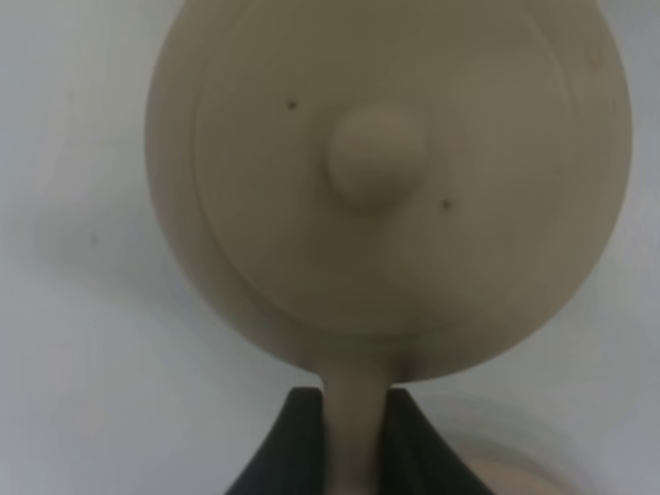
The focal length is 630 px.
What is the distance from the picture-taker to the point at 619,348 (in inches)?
7.29

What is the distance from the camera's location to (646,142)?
167mm

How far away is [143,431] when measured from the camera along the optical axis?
241 mm

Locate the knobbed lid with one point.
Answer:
(376, 155)

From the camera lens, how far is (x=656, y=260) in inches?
6.90

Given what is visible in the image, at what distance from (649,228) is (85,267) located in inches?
7.18

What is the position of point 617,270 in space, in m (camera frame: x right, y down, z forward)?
(0.081, 0.007, 0.179)

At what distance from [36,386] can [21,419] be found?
18 mm

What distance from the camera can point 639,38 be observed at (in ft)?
0.527

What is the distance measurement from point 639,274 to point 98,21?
0.583 ft

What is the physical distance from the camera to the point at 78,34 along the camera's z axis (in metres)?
0.199

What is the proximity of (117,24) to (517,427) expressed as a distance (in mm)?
178

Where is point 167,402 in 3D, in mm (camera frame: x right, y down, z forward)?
(-60, 59, 236)

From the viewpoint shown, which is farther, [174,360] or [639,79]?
[174,360]

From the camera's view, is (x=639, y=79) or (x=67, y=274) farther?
(x=67, y=274)

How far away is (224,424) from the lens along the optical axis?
0.230m

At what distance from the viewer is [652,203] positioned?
17.1 centimetres
